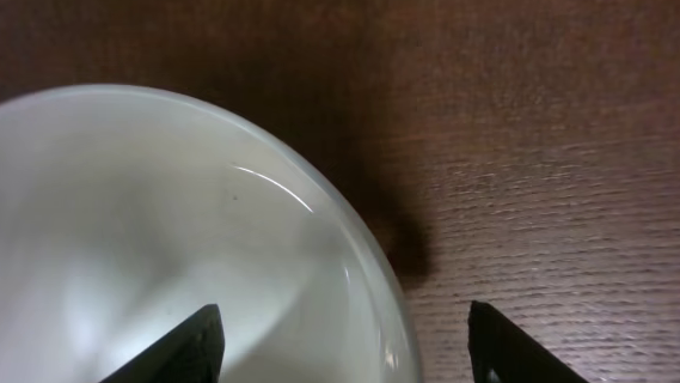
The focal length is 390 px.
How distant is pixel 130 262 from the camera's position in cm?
12.3

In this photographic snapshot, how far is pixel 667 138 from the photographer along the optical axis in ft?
0.345

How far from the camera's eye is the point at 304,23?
0.365 ft

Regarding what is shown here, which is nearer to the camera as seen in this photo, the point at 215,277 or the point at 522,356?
the point at 522,356

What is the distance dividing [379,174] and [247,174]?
3.8 centimetres

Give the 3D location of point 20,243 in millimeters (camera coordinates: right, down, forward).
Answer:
(-98, 16, 117)

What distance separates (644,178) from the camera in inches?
4.21

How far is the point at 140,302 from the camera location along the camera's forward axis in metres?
0.125

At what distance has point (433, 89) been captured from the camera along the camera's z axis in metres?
0.110

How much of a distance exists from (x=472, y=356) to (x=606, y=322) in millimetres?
50

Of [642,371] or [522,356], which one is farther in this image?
[642,371]

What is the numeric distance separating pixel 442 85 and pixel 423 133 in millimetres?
14

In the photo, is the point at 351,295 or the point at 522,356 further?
the point at 351,295

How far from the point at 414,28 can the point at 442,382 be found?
10.6cm

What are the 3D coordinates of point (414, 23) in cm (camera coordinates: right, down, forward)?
(2.1, -4.7, 10.8)

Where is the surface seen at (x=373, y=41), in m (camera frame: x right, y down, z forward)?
(0.010, -0.043, 0.110)

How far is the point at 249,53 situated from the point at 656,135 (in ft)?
0.383

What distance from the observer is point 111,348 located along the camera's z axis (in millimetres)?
127

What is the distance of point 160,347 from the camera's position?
0.234ft

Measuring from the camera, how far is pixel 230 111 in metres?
0.108

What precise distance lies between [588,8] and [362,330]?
0.109 m
